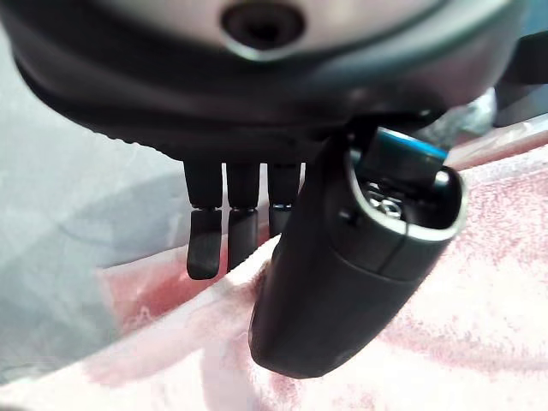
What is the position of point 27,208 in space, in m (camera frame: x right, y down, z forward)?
(-0.231, -0.006, 0.241)

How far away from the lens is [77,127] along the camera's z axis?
0.639ft

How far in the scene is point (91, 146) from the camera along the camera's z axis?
200 millimetres

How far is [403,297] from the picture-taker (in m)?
0.052

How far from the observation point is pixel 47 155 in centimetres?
21.1

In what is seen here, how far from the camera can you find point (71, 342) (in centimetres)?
32.5

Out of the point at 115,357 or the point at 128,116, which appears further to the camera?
the point at 115,357

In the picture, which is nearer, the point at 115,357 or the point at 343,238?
the point at 343,238

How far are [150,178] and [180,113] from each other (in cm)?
16.7

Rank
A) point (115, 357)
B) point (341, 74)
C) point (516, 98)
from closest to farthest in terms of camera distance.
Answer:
point (341, 74) → point (516, 98) → point (115, 357)

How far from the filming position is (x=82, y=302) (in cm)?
28.7

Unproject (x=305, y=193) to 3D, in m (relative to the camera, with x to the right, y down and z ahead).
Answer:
(0.008, -0.005, 0.061)

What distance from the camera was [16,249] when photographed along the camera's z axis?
27.1 centimetres

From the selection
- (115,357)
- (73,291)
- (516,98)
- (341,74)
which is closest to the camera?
(341,74)

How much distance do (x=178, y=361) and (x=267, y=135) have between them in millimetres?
172

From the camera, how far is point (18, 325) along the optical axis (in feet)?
1.065

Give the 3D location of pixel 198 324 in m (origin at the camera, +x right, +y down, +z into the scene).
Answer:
(-0.043, 0.063, 0.147)

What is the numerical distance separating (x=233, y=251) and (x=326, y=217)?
4.17 inches

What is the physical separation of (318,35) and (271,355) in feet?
0.258

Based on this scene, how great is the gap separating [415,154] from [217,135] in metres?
0.043

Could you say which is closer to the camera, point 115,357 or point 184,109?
point 184,109

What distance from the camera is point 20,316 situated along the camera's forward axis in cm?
31.8

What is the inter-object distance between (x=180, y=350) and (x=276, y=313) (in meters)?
0.129
